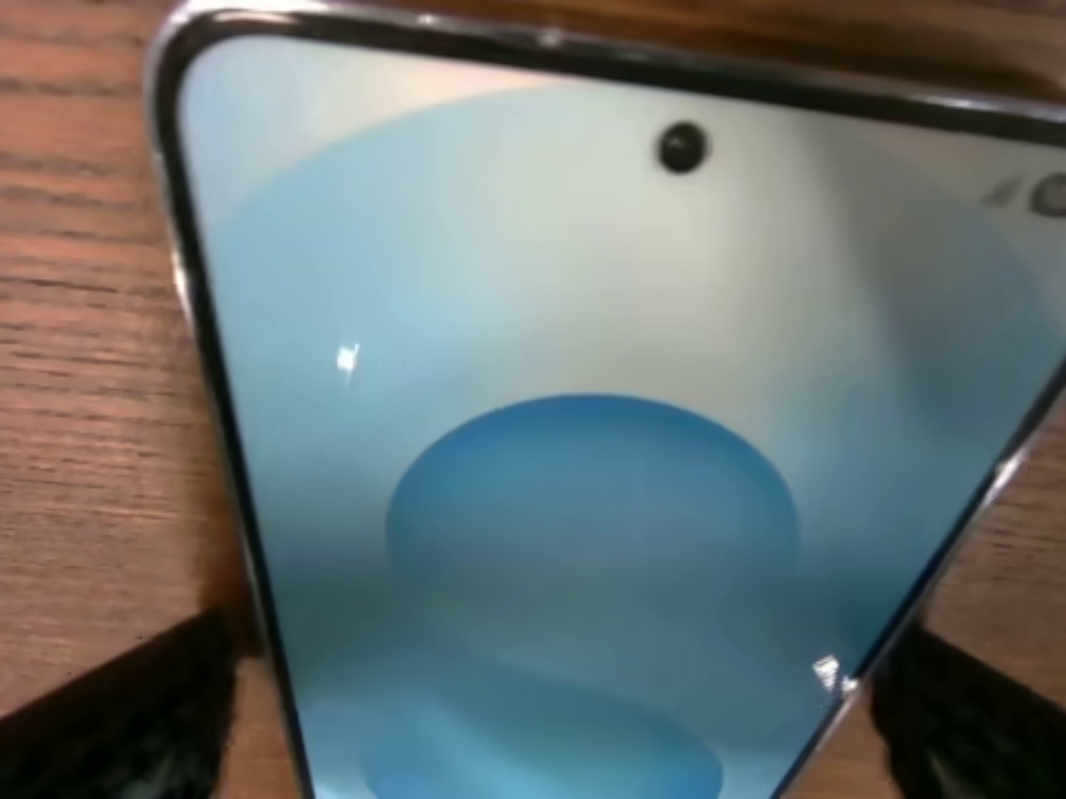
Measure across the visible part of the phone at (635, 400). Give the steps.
Real size: about 7.8 cm
Edge pixels: (214, 400), (1056, 400)
Size in pixels = 1056 - 214 = 842 px
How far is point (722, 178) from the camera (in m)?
0.053
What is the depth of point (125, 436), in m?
0.073
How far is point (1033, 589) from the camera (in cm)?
8.7
